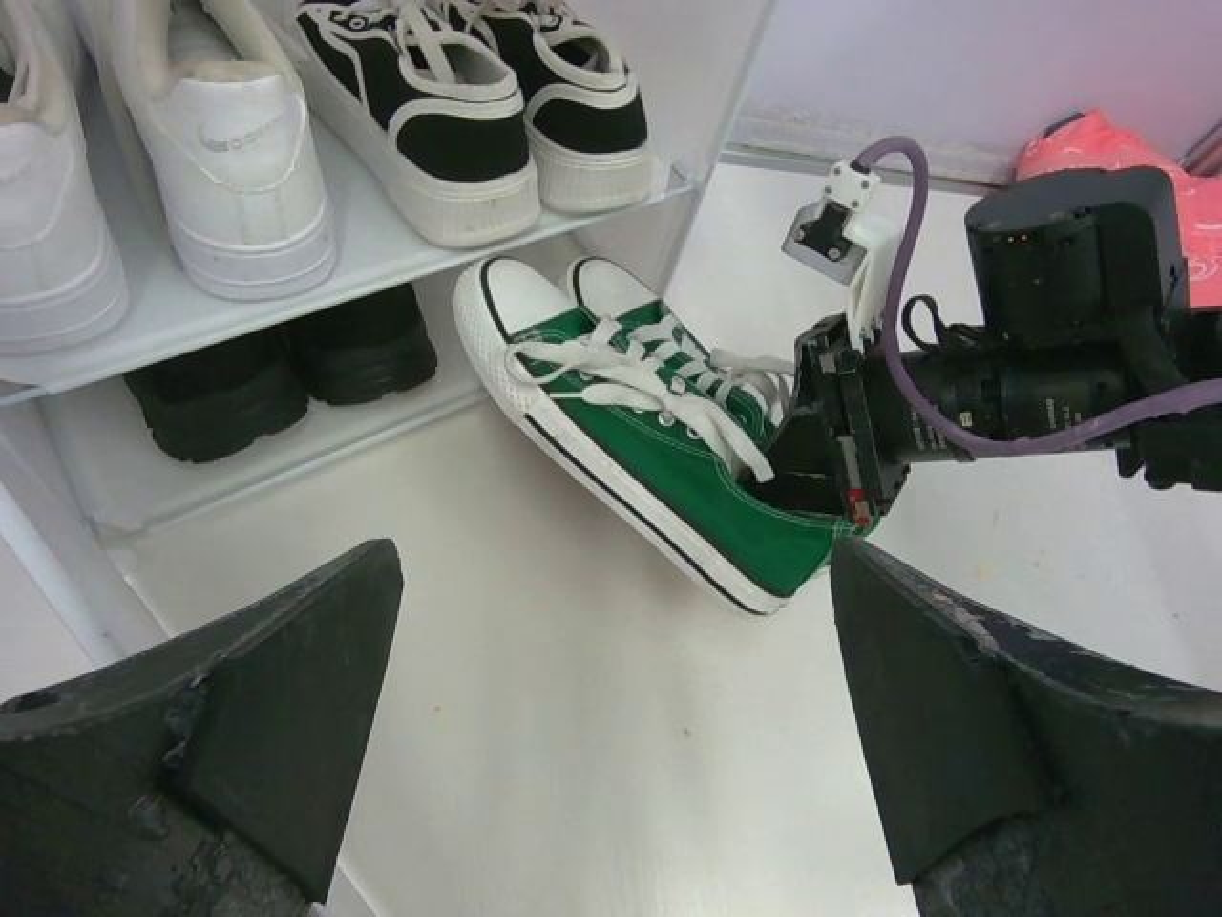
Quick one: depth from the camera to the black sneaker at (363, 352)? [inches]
18.5
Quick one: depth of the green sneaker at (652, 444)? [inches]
15.6
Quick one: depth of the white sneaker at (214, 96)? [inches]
11.3
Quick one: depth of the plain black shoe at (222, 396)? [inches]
16.7
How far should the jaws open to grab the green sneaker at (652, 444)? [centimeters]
8.2
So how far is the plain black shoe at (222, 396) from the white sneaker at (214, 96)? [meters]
0.188
